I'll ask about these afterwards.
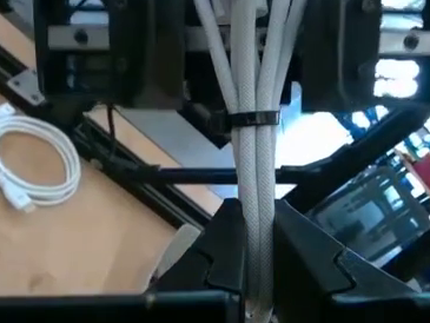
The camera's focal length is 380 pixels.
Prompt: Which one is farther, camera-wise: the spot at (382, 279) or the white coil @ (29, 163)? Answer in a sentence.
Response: Between the spot at (382, 279) and the white coil @ (29, 163), the one lying at greater depth is the white coil @ (29, 163).

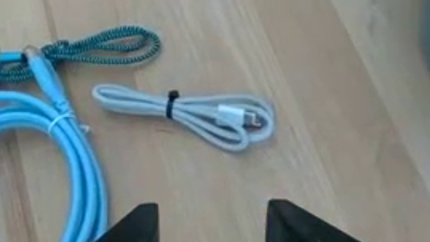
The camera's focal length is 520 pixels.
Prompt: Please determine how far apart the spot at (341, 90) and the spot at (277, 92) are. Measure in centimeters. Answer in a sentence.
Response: Taking depth into account, the spot at (341, 90) and the spot at (277, 92) are 3.9 centimetres apart.

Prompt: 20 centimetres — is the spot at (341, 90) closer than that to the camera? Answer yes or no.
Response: no

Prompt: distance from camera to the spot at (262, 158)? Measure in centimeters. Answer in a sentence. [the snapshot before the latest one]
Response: The image puts the spot at (262, 158) at a depth of 9.4 centimetres.

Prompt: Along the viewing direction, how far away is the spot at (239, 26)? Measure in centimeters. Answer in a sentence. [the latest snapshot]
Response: From where the picture was taken, the spot at (239, 26) is about 35.6 centimetres away.

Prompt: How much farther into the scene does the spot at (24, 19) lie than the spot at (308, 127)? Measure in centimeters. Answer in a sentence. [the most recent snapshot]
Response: Measured from the camera, the spot at (24, 19) sits behind the spot at (308, 127) by 6.1 centimetres.

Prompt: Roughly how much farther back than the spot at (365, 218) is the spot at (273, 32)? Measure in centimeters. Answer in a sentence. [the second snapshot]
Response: The distance from the camera to the spot at (273, 32) exceeds that to the spot at (365, 218) by 4.6 centimetres.

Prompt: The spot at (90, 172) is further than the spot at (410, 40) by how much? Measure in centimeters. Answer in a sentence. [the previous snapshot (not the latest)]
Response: The spot at (90, 172) is more remote from the camera than the spot at (410, 40) by 42.3 centimetres.

